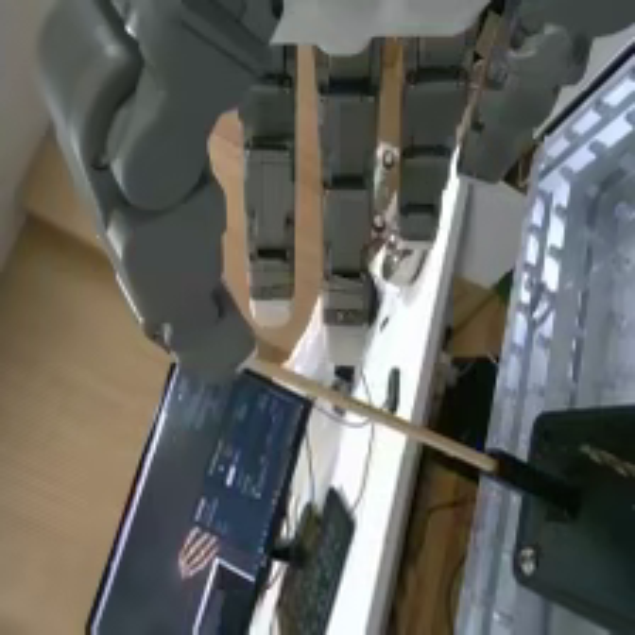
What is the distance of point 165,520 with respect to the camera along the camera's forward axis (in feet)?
2.789

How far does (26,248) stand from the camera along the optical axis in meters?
2.564

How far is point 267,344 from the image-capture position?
263.7 centimetres

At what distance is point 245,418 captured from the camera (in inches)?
34.76

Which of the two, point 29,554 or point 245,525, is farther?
point 29,554

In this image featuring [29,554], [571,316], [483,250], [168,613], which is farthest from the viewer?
[29,554]

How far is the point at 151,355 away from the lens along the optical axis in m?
2.578

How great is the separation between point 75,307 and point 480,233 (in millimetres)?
2673

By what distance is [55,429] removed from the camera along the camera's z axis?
2435 mm

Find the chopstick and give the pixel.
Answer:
[375, 412]

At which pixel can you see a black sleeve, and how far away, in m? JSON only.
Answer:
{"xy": [540, 486], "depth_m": 0.182}

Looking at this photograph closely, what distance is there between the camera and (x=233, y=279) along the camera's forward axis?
256.6 centimetres

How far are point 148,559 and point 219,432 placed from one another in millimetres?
252

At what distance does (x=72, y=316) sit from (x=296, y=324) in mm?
1475

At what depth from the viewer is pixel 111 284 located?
2.594 meters

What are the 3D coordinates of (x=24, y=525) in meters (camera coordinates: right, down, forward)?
(-1.795, 0.956, 2.328)

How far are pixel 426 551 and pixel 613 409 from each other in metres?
1.742

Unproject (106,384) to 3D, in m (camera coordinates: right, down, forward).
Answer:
(-1.402, 0.335, 2.518)

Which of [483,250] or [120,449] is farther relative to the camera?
[120,449]
